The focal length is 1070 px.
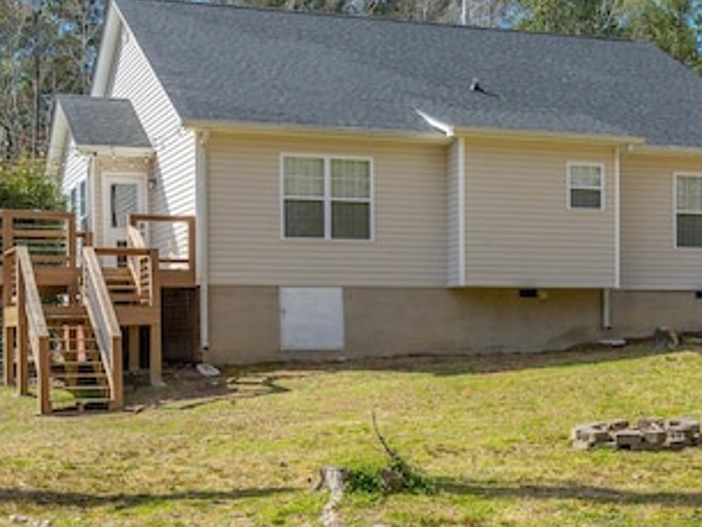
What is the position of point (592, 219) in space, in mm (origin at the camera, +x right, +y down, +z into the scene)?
(3834, -695, 16762)

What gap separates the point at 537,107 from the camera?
17.7 metres

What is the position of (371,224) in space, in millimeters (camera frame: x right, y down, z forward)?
(327, -606, 16444)

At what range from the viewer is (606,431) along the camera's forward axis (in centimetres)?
808

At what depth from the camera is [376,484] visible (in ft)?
22.6

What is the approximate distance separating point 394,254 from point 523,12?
21109 millimetres

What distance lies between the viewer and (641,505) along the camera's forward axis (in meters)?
6.25

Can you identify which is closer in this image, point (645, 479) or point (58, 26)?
point (645, 479)

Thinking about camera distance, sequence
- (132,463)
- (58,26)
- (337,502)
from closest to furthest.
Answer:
(337,502)
(132,463)
(58,26)

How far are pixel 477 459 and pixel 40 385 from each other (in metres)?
5.87

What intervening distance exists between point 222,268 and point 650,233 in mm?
7247

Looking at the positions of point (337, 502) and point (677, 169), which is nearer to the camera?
point (337, 502)

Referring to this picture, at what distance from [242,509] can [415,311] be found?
399 inches

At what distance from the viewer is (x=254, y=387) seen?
44.6 feet

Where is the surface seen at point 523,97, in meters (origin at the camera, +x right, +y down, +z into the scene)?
(2.96, -2.84, 18.10)

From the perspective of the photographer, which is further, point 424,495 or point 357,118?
point 357,118

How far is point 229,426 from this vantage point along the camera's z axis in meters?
10.3

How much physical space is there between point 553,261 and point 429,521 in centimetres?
1088

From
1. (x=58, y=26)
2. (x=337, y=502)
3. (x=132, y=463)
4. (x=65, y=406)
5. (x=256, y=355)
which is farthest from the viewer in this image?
(x=58, y=26)

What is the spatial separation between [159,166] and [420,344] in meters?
5.23

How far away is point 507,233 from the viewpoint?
16.4 meters

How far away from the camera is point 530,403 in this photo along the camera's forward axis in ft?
35.8

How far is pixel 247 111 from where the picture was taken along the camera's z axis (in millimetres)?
15747
